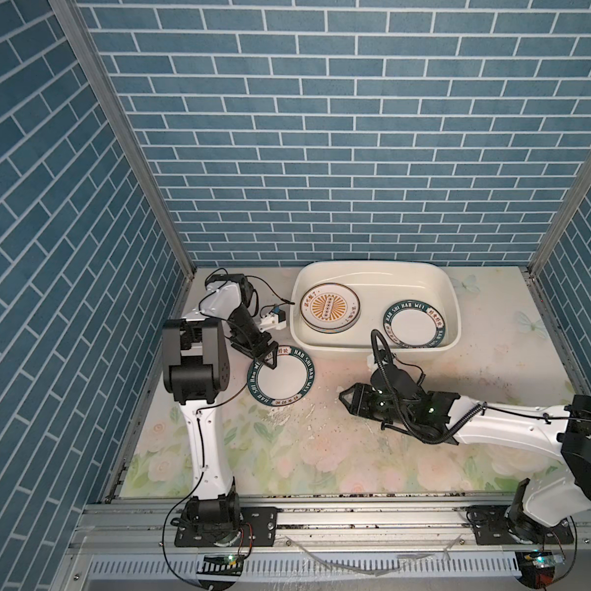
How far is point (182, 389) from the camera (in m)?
0.593
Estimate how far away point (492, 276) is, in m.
1.240
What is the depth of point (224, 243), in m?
1.191
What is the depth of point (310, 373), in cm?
97.1
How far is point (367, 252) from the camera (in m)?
1.230
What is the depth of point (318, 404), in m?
0.928
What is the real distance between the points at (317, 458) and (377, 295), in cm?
52.0
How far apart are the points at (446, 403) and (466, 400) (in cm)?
3.4
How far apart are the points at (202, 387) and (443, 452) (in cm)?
57.4
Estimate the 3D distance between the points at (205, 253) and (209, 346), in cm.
72.8
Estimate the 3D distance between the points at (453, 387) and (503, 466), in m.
0.214
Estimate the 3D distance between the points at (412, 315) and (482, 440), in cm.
55.7
